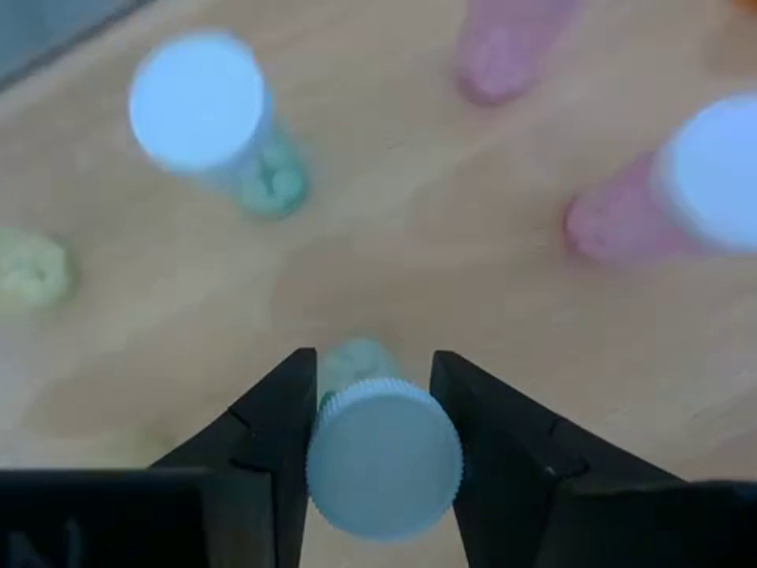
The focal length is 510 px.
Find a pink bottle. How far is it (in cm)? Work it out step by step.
Location: (726, 194)
Opposite edges: (694, 118), (705, 253)
Size in pixels = sqrt((705 - 694)^2 + (253 - 118)^2) = 135 px
True size: about 2.4 cm
Distance = focal length * true size / size in pixels = 510 * 2.4 / 135 = 9.1 cm
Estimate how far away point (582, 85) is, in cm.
14.6
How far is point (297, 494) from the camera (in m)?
0.079
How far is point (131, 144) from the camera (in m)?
0.162
